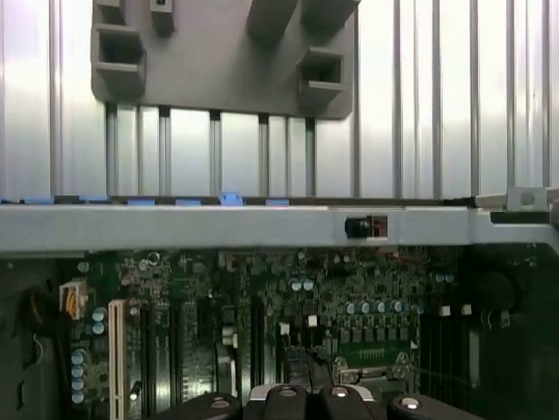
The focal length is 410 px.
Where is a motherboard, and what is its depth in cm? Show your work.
Position in the image: (176, 326)
Edges: (71, 348), (453, 302)
Size in pixels = sqrt((453 - 71)^2 + (348 - 302)^2) = 385 px
Physical size: about 30.2 cm
Distance = focal length * physical size / size in pixels = 410 * 30.2 / 385 = 32.2 cm
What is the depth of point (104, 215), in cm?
15.6
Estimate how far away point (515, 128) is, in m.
0.390
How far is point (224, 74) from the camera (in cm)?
32.9
